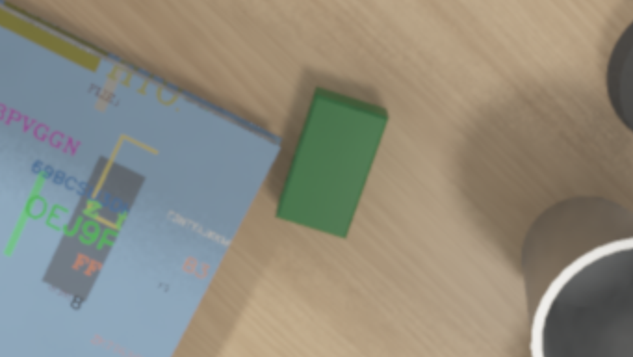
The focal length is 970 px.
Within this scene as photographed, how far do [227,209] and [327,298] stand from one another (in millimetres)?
64

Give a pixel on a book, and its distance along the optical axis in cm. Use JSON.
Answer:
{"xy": [39, 248], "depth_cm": 40.5}

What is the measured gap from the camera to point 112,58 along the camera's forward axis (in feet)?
1.292

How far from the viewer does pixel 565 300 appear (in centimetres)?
42.1

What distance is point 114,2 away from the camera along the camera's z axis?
388 millimetres

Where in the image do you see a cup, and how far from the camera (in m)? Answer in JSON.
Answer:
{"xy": [628, 317], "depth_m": 0.406}

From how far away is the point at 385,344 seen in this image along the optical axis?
1.419ft

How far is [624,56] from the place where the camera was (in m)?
0.376

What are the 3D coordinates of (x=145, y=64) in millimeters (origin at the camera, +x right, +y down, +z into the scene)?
(-70, -47, 395)

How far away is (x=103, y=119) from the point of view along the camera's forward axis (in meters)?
0.388

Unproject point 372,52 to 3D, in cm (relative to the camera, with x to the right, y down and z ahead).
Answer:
(2.3, -5.1, 39.3)

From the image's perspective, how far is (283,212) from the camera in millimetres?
396

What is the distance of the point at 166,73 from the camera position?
0.396 m

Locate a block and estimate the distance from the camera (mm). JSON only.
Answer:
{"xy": [331, 162], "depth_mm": 389}
